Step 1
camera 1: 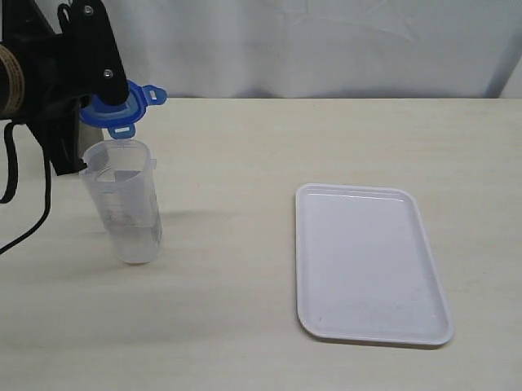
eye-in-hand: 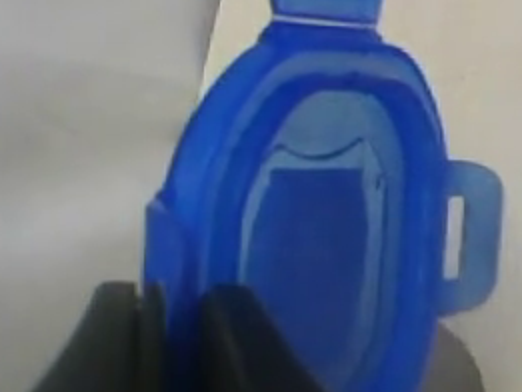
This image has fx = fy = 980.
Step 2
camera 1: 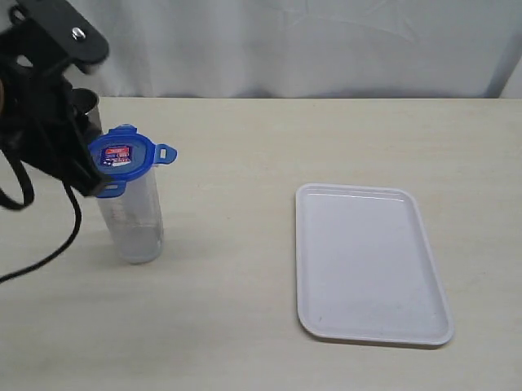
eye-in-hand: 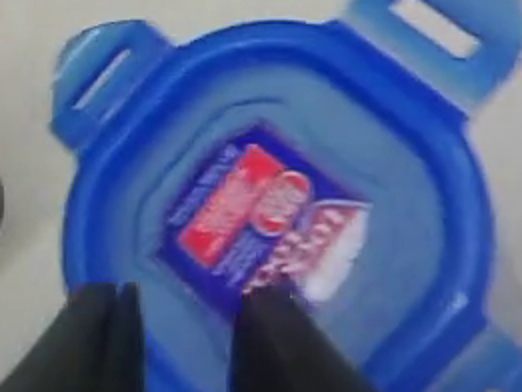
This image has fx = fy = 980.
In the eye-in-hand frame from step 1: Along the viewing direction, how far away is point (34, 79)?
Roughly 50 centimeters.
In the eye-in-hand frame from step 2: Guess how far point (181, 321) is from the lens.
Roughly 19 centimeters.
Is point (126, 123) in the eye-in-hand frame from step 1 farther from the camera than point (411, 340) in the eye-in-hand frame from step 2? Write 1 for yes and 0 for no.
1
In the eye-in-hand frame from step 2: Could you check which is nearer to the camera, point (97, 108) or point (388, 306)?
Point (388, 306).
